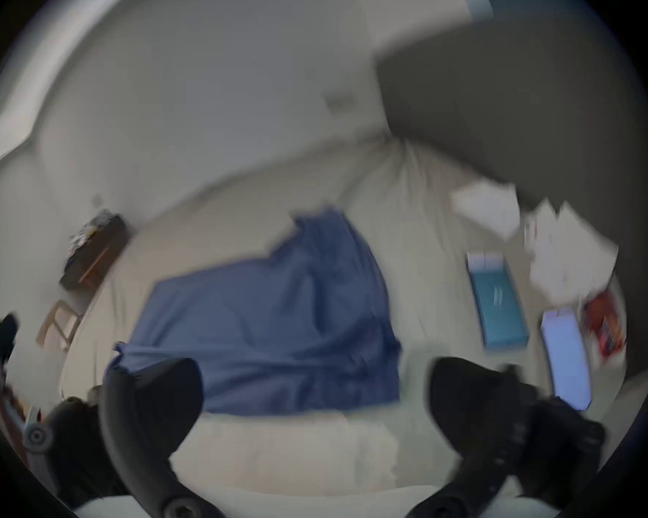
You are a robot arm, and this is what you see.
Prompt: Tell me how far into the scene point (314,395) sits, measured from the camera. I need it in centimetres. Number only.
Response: 22.2

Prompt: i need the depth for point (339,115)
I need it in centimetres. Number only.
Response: 104.4

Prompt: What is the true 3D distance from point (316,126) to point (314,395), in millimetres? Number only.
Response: 1282

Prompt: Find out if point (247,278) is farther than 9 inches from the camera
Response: yep

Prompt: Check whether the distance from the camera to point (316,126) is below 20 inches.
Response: nope

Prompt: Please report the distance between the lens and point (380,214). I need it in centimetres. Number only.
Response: 45.7

